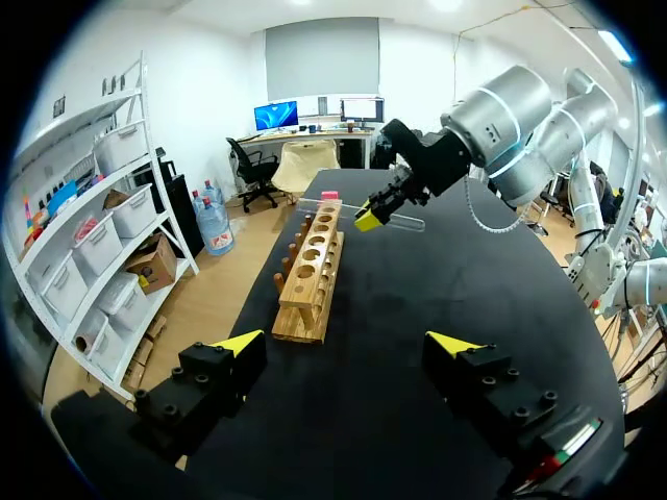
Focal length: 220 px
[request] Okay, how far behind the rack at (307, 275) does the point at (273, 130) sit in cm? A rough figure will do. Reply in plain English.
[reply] Around 221 cm, I think.
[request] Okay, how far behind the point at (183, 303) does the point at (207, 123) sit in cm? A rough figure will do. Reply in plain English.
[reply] Around 54 cm, I think.
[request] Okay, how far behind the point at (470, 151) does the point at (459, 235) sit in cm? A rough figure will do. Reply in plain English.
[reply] Around 23 cm, I think.
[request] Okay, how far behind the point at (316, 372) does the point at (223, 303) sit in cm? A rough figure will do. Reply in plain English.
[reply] Around 103 cm, I think.
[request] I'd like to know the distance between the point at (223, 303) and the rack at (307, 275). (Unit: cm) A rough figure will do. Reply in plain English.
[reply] About 128 cm, straight-line.
